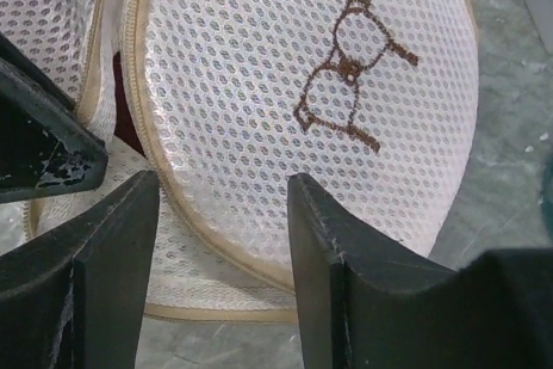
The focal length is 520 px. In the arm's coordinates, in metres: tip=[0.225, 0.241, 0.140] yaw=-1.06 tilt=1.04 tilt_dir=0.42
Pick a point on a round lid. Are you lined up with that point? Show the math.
Round lid: pixel (302, 69)
Where the gripper would land if it went straight down: (219, 184)
Offset right in the picture ≈ 0.029 m
Offset up in the picture ≈ 0.039 m
Picture right, in the arm's axes = (cos(yaw), sin(yaw)) = (cos(-1.06), sin(-1.06)) = (0.489, -0.872)
Picture up, in the arm's axes = (-sin(yaw), cos(yaw)) = (0.872, 0.489)
Move = offset right × picture right + offset up × picture up = 0.029 × (0.489, -0.872) + 0.039 × (0.872, 0.489) = (0.048, -0.006) m
Goal = tip + move = (0.225, 0.241) + (0.048, -0.006) = (0.273, 0.235) m
Length of the move = √(0.048² + (-0.006)²) = 0.048 m
Lined up (within 0.02 m)? 0.048 ≥ 0.02, so no
